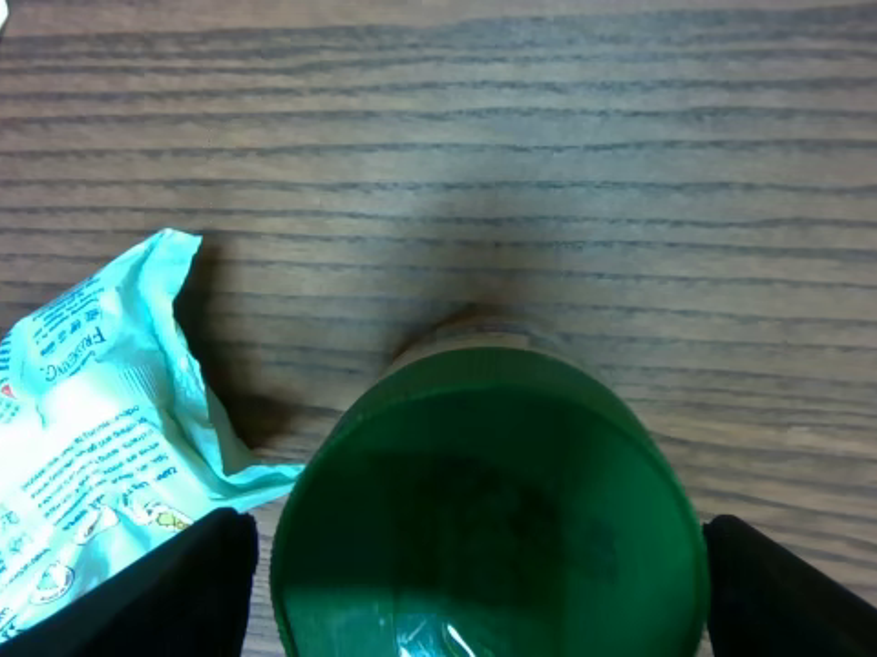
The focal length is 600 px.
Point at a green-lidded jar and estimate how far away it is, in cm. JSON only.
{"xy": [488, 535], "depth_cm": 8.4}
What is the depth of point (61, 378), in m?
0.132
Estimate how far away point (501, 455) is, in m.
0.083
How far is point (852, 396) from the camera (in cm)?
16.9
